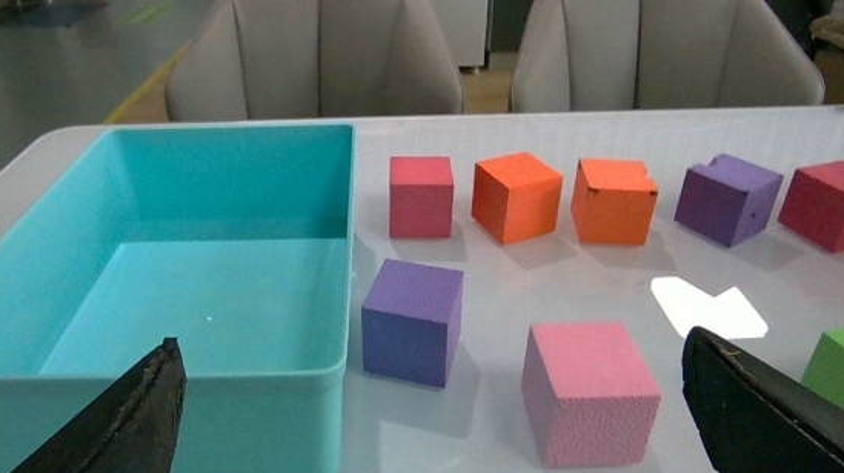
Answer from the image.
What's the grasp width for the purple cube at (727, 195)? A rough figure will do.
8 centimeters, roughly.
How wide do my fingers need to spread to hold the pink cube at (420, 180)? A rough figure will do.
Around 6 centimeters, I'd say.
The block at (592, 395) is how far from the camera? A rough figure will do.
34 centimeters, roughly.
